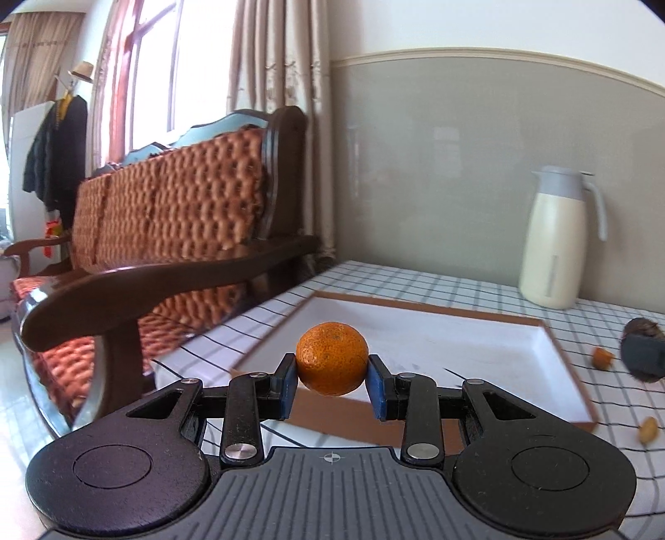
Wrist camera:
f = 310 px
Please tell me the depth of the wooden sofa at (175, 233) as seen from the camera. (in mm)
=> around 813 mm
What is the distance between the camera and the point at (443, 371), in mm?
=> around 333 mm
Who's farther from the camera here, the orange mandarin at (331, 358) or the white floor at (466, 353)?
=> the white floor
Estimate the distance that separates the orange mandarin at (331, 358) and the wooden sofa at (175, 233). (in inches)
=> around 33.0 in
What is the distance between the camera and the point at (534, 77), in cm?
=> around 47.9 cm
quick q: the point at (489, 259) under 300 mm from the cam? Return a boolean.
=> false
